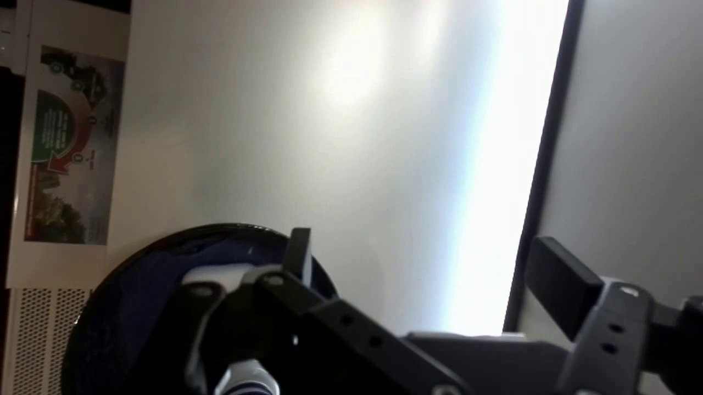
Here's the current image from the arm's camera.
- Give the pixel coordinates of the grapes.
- No grapes in view, so I can't say.
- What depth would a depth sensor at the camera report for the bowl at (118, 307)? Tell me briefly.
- Along the camera's viewing axis, the bowl at (118, 307) is 0.278m out.
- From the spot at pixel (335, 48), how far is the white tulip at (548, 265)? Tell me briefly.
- I don't see the white tulip anywhere in the frame.
